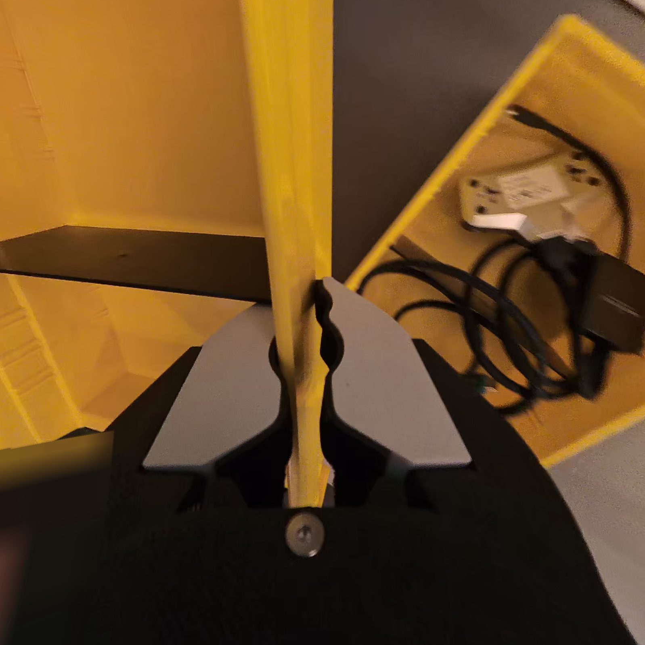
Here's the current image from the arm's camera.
Q1. What distance separates pixel (224, 399) from the camera?
A1. 78 mm

Q2. Which of these two is further from the camera: pixel (429, 330), pixel (329, 93)?
A2. pixel (429, 330)

Q3. Depth to pixel (521, 11), please.
A3. 228 mm

